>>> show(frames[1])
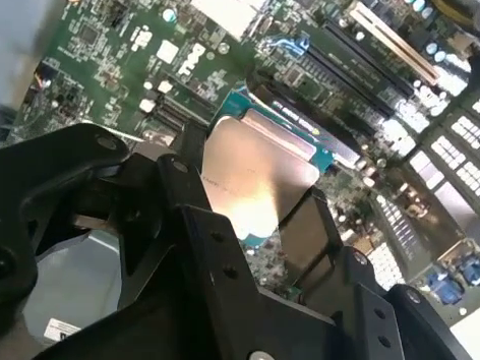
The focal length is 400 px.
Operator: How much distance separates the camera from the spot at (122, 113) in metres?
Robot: 0.325 metres.
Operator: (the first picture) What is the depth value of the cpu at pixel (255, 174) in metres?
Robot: 0.145 metres.
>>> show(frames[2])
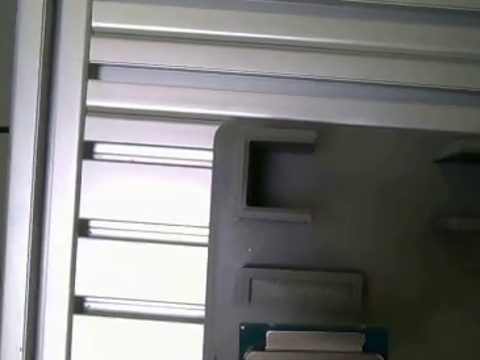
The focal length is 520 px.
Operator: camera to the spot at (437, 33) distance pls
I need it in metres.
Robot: 0.263 metres.
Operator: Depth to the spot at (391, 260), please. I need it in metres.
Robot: 0.251 metres.
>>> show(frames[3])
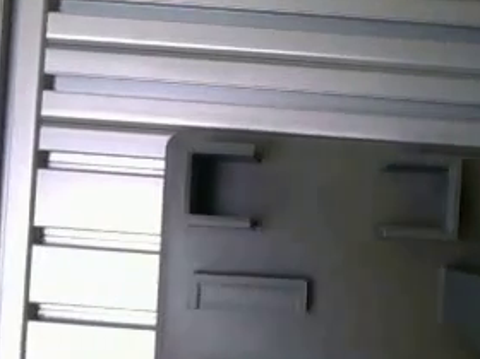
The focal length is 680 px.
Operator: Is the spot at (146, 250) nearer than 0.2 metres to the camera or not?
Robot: No.
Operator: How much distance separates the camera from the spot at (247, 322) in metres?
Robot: 0.337 metres.
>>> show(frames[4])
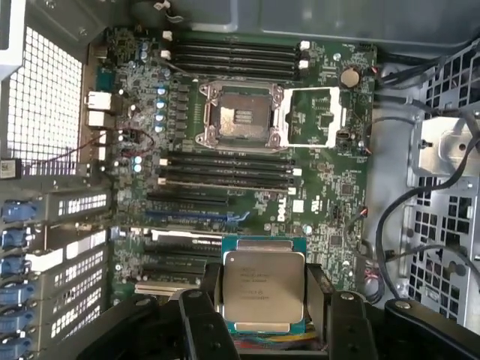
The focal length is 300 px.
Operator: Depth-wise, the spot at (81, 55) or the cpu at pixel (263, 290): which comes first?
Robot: The cpu at pixel (263, 290).
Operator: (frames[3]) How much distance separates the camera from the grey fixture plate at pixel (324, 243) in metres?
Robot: 0.339 metres.
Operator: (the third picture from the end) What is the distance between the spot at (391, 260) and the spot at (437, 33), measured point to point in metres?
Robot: 0.117 metres.
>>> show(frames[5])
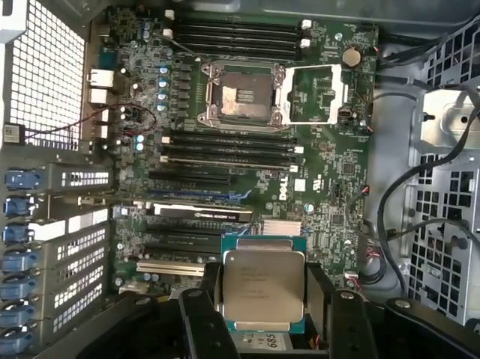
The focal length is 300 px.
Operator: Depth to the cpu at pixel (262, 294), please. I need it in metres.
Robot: 0.156 metres.
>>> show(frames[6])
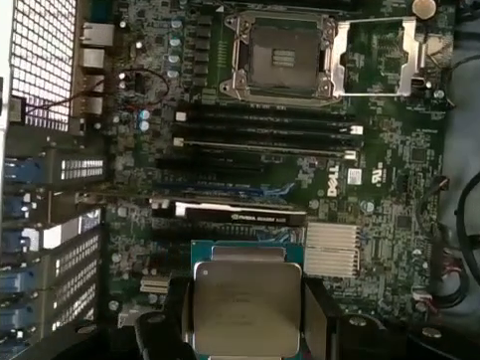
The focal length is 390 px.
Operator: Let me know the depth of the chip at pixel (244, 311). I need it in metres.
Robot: 0.158 metres.
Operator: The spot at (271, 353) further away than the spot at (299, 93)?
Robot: No.
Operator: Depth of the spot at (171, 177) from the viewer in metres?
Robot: 0.332 metres.
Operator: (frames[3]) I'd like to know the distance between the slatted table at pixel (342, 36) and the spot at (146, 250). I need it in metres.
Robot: 0.149 metres.
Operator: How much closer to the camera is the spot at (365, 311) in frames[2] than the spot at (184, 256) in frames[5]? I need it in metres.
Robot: 0.086 metres.
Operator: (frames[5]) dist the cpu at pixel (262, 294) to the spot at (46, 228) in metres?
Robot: 0.180 metres.
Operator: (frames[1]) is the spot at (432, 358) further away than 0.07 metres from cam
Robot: Yes.
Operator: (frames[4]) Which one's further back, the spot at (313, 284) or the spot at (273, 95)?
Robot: The spot at (273, 95).
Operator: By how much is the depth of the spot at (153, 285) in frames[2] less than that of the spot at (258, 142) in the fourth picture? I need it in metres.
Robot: 0.066 metres.
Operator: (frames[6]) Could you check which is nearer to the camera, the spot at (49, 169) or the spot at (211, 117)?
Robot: The spot at (49, 169).
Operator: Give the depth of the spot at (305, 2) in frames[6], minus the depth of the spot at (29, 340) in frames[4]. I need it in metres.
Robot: 0.107 metres.
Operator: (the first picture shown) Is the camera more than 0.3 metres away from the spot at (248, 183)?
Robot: No.
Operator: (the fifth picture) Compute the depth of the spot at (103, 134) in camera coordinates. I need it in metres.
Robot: 0.317 metres.
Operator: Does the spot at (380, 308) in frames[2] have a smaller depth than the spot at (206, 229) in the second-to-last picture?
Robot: Yes.
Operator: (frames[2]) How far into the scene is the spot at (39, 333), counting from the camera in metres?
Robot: 0.267 metres.
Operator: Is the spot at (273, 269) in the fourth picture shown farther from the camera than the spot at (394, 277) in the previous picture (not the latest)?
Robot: No.
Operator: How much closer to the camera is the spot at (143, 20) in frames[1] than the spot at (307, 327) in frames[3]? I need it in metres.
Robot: 0.046 metres.
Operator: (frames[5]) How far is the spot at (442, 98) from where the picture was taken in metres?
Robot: 0.250 metres.
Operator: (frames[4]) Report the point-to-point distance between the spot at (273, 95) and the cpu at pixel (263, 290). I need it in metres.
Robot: 0.231 metres.
